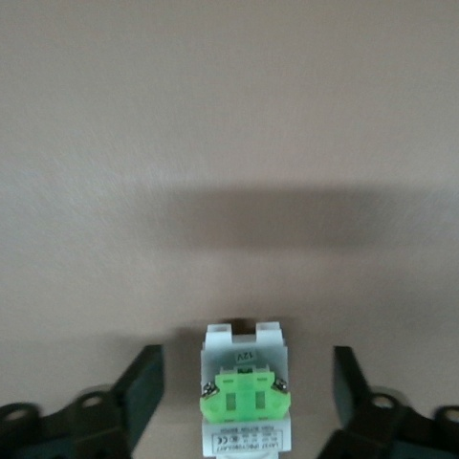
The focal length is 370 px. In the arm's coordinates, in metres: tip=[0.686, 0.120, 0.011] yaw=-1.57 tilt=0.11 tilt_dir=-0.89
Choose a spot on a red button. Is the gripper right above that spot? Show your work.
Red button: pixel (246, 396)
Where the gripper would land: (247, 373)
Error right in the picture ≈ -0.001 m
Error up in the picture ≈ -0.005 m
Picture right, in the arm's axes = (cos(yaw), sin(yaw)) = (cos(-1.57), sin(-1.57)) = (0.001, -1.000)
Picture up, in the arm's axes = (-sin(yaw), cos(yaw)) = (1.000, 0.001)
Move = error right × picture right + error up × picture up = -0.001 × (0.001, -1.000) + (-0.005) × (1.000, 0.001) = (-0.005, 0.001) m
New position = tip + move = (0.686, 0.120) + (-0.005, 0.001) = (0.681, 0.121) m
Length of the move = √((-0.005)² + 0.001²) = 0.005 m
Lined up (within 0.02 m)? 0.005 < 0.02, so yes
